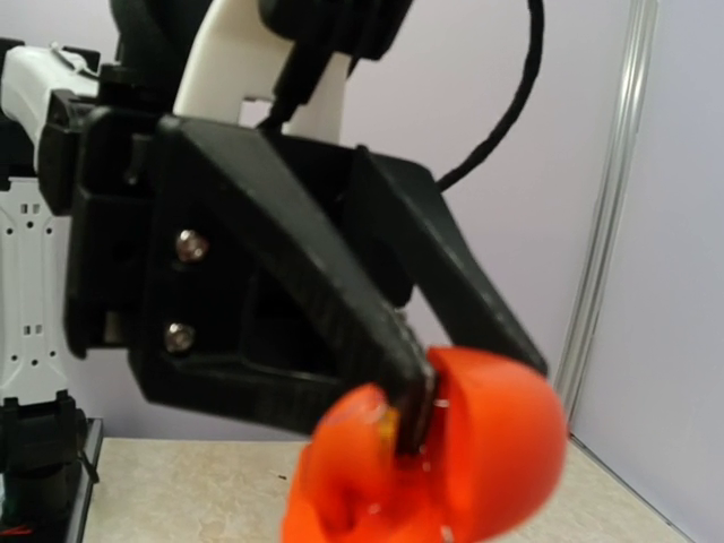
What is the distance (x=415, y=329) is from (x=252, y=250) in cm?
74.9

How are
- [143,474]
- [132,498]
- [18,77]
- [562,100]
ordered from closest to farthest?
[18,77]
[132,498]
[143,474]
[562,100]

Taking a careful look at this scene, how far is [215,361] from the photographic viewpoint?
0.124 meters

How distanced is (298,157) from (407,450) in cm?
8.3

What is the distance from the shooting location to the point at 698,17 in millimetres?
721

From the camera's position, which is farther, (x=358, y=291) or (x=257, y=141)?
(x=257, y=141)

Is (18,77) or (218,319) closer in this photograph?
(218,319)

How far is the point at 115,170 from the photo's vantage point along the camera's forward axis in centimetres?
12.8

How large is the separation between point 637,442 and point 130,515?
69.9 cm

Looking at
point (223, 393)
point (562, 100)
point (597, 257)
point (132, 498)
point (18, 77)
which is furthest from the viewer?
point (597, 257)

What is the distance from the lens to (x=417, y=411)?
0.081 meters

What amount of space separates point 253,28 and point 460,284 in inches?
3.19

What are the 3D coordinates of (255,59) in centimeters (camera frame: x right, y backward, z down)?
(-2.5, -13.9, -5.3)

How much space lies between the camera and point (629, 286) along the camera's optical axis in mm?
844

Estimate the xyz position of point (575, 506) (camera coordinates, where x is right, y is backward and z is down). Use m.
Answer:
(0.288, -0.700, 0.308)

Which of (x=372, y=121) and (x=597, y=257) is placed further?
(x=597, y=257)

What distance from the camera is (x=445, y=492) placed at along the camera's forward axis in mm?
77

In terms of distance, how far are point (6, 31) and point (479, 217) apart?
66.6cm

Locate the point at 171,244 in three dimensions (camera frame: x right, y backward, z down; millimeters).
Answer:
(-38, -117, -6)

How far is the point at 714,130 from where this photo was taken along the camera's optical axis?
69.9cm

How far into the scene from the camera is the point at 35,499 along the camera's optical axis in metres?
0.497

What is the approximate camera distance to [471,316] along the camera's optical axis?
0.111 metres

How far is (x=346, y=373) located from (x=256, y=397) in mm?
26
